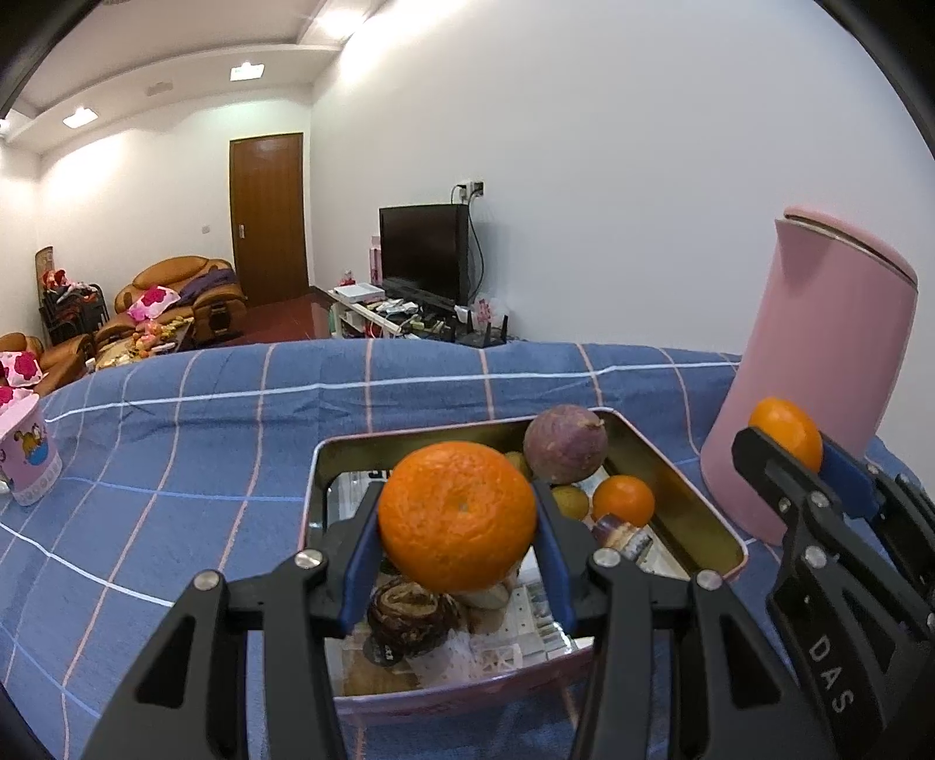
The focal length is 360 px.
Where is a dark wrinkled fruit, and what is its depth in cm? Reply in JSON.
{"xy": [566, 442], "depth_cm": 18.7}
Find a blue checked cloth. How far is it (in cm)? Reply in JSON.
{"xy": [186, 455], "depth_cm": 23.1}
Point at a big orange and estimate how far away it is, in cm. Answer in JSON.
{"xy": [456, 510], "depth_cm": 9.0}
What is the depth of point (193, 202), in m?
2.668
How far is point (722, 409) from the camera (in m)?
0.227
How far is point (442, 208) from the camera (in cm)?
140.2
